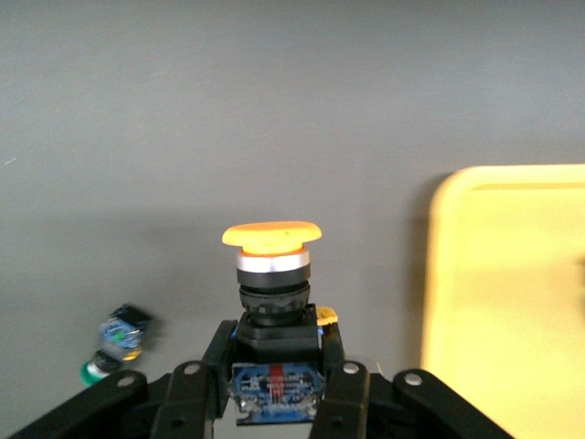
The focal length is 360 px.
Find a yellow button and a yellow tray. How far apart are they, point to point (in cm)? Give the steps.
Yellow button: pixel (275, 238), depth ≈ 12.9 cm
Yellow tray: pixel (505, 333), depth ≈ 34.7 cm
Difference across the image ≈ 23.9 cm
Depth difference = 34.7 − 12.9 = 21.8 cm
Distance = √(difference across the image² + depth difference²) = √(23.9² + 21.8²) = 32.3 cm
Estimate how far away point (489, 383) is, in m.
0.361
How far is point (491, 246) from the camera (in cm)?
32.7
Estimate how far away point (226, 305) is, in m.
0.358
